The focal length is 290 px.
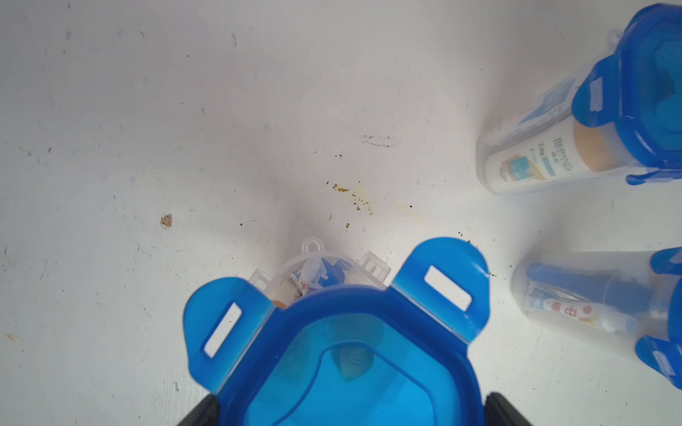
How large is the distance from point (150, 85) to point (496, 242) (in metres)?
0.36

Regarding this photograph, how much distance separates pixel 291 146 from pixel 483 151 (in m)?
0.19

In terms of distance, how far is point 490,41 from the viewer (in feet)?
1.06

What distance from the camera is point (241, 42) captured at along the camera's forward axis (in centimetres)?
28.3

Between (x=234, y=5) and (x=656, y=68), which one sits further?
(x=234, y=5)

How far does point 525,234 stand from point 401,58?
0.22m

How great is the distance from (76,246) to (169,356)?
0.393ft

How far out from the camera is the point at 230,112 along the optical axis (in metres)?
0.28

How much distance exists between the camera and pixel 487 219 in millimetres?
304

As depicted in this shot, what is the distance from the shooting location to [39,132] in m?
0.25

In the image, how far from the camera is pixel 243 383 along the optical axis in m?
0.08

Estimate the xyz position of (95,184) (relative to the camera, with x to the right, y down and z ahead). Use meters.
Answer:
(-0.213, -0.022, 0.250)

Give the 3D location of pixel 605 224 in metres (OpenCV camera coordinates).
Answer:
(0.297, 0.012, 0.326)

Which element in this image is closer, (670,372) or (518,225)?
(670,372)

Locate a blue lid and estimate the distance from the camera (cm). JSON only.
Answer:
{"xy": [351, 387], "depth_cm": 8.5}

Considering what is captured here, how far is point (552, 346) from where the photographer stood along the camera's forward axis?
0.30 m

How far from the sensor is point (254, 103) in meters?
0.28
